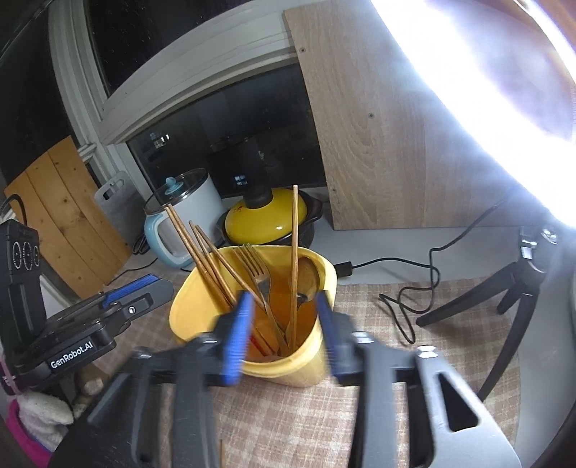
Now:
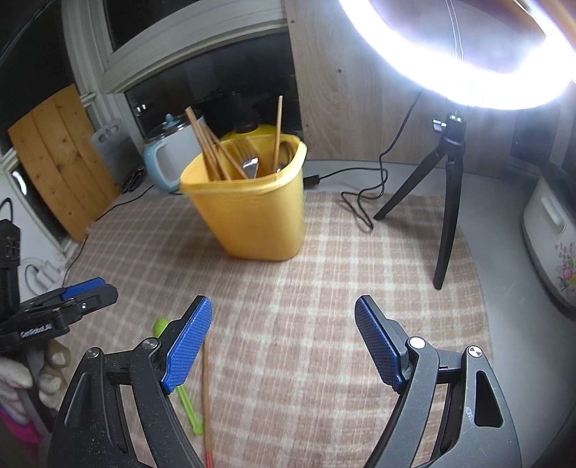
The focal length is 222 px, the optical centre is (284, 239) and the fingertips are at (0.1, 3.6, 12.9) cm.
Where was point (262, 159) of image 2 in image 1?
[277, 272]
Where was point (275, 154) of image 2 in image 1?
[293, 277]
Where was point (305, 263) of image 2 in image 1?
[331, 391]
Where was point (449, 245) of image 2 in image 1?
[504, 366]
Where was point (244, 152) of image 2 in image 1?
[253, 264]
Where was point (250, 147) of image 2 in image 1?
[259, 259]
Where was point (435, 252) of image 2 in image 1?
[482, 364]
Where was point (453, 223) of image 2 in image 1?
[514, 348]
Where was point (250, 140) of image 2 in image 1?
[258, 250]
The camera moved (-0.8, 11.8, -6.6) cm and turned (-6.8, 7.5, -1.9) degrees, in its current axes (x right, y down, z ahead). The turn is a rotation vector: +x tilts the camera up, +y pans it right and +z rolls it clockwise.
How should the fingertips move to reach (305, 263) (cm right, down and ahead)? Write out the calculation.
Same point in image 1: (331, 391)
Lens distortion: too large to triangulate
Estimated depth ≈ 29.9 cm
Right of the camera = (x - centre x) × depth / focal length = (305 - 284) × 29.9 / 222 = 2.8 cm
Down from the camera = (y - centre y) × depth / focal length = (263 - 239) × 29.9 / 222 = 3.2 cm
Offset = (right, down, depth) - fingertips = (2.8, 3.2, 29.9) - (0.1, 3.6, 12.9) = (2.7, -0.4, 17.0) cm
Between the fingers? no
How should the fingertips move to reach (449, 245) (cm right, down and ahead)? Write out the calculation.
Same point in image 1: (504, 366)
Lens distortion: too large to triangulate
Estimated depth ≈ 20.9 cm
Right of the camera ≈ 19.5 cm
Down from the camera ≈ 0.8 cm
Offset = (right, down, depth) - fingertips = (19.5, 0.8, 20.9) - (0.1, 3.6, 12.9) = (19.4, -2.8, 8.0) cm
Between the fingers? no
